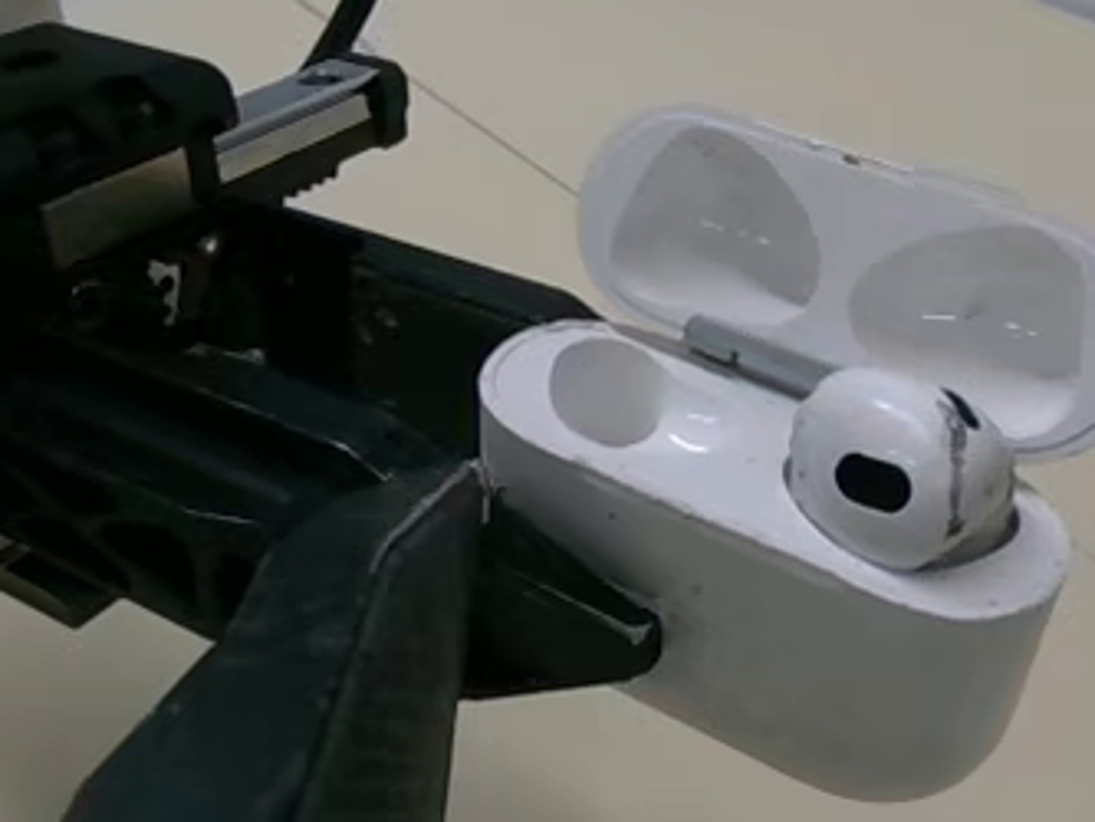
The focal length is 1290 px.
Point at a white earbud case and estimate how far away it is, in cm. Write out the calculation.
Location: (780, 261)
Edges: (678, 715), (899, 169)
Size in pixels = √((899 − 678)² + (715 − 169)²) = 589 px
Actual size ≈ 5.0 cm
Distance = focal length × actual size / size in pixels = 1290 × 5.0 / 589 = 11.0 cm
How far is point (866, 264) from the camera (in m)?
0.11
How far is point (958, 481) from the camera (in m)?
0.09
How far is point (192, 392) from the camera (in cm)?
12.5
